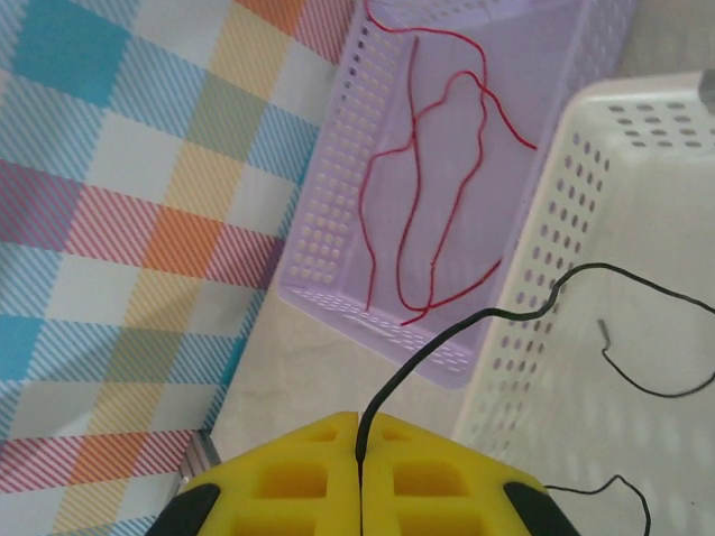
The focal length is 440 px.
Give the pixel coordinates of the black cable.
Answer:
(448, 336)

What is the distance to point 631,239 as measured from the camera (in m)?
0.299

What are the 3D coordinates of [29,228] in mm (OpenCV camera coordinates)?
(-366, -45, 485)

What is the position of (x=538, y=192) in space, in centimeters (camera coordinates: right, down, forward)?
(11.0, -4.6, 26.9)

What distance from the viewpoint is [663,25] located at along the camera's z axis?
1.036 ft

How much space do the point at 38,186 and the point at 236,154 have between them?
228 mm

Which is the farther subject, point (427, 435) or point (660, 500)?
point (660, 500)

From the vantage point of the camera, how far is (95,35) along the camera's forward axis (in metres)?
0.456

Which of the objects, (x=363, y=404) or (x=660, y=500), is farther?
(x=363, y=404)

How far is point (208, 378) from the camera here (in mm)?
698

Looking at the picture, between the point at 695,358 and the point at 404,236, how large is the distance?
259 millimetres

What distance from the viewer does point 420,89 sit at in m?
0.475

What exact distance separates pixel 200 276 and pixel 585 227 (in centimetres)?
49.9

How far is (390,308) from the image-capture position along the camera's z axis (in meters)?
0.449

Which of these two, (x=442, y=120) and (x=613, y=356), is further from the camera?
(x=442, y=120)

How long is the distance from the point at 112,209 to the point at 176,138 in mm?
115

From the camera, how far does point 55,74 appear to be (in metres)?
0.449

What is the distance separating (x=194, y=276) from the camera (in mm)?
620
